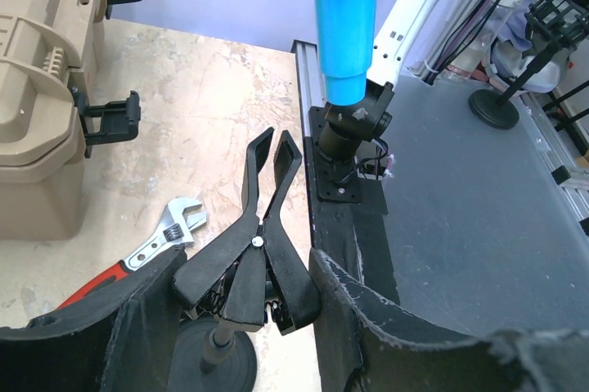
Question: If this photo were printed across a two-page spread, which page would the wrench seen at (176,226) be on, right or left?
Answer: left

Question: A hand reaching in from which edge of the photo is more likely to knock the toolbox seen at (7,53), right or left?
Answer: left

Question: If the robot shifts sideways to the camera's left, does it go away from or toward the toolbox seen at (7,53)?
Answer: toward

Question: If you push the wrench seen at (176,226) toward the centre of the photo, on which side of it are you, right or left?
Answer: left

